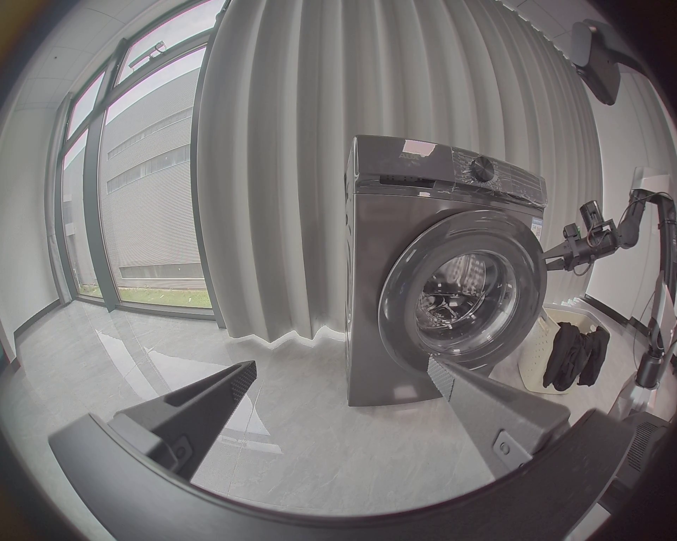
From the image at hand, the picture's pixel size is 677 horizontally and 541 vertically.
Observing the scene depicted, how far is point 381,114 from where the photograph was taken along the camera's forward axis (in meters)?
0.638

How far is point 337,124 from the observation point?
0.630 metres

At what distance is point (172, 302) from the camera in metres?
1.196

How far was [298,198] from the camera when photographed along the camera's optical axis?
70.5cm

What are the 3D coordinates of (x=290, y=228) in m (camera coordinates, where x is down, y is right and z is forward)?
(-0.184, -0.206, 0.770)

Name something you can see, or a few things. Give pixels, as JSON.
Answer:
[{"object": "tall window", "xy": [141, 176]}, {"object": "basket", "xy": [536, 353]}]

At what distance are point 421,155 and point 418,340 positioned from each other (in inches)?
17.89

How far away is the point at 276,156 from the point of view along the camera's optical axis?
694mm

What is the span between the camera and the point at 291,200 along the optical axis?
2.376ft

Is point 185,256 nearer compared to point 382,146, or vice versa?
point 382,146

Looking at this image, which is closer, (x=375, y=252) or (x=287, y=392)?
(x=375, y=252)

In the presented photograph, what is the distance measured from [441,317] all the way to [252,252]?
77.8 cm

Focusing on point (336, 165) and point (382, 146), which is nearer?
point (382, 146)

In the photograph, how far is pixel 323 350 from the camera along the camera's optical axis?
2.965 ft

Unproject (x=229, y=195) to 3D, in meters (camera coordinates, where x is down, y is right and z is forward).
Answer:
(-0.340, -0.490, 0.719)

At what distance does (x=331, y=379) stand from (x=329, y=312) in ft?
1.122

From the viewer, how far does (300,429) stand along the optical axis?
0.504 metres

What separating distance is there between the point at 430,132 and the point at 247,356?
1.413 metres
